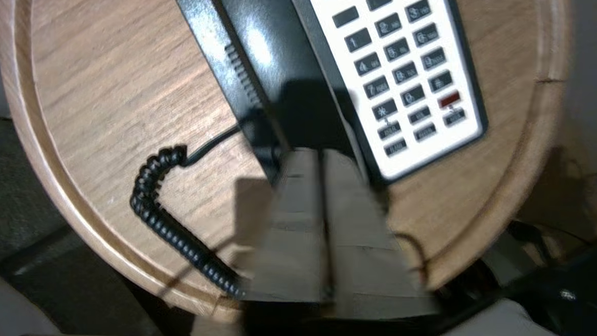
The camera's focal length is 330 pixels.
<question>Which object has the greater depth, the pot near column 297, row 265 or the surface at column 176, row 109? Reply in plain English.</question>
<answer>I'd need a view that shows the pot, and this one doesn't.</answer>
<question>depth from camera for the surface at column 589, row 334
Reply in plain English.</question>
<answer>Roughly 41.7 centimetres.</answer>
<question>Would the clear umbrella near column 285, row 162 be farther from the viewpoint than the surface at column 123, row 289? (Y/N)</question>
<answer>I don't see any clear umbrella in this image.</answer>
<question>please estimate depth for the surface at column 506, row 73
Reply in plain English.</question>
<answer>About 25.4 centimetres.</answer>
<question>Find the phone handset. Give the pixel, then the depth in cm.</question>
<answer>column 267, row 65, 17.8 centimetres</answer>
